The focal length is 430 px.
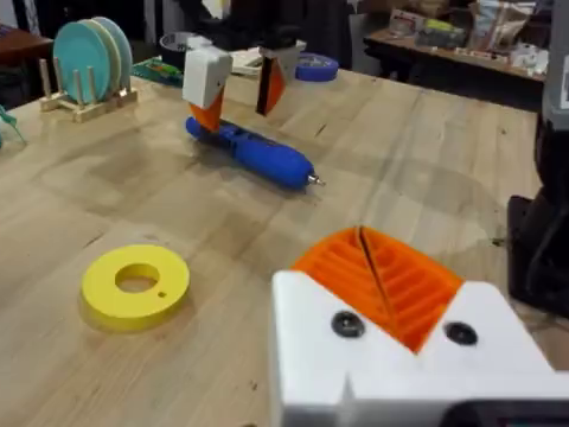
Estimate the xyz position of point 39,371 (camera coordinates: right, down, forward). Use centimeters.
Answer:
(-17.5, 11.3, 29.7)

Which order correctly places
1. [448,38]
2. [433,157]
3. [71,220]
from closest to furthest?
1. [71,220]
2. [433,157]
3. [448,38]

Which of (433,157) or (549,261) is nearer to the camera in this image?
(549,261)

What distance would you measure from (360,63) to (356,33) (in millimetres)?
121

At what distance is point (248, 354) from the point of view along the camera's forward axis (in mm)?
332

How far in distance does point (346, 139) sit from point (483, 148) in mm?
212

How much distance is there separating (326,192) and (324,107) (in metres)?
0.279

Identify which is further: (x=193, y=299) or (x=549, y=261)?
(x=549, y=261)

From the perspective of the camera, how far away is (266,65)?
0.478m

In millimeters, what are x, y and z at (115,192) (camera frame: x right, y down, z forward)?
(-196, -24, 488)

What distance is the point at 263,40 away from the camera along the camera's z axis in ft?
1.488

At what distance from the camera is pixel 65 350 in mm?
313

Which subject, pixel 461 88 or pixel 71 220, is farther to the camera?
pixel 461 88

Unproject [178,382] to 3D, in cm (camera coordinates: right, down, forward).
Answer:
(-7.6, 12.1, 30.4)

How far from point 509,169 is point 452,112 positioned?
203 millimetres

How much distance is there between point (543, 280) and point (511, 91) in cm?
137.0

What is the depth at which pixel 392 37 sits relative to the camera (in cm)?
171.7

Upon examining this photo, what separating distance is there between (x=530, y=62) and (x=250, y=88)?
123.1 cm

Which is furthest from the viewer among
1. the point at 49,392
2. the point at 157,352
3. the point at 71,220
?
the point at 71,220

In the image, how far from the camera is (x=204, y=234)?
17.45 inches

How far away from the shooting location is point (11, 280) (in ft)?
1.189

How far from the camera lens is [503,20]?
1538mm

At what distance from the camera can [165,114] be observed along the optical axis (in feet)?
2.232
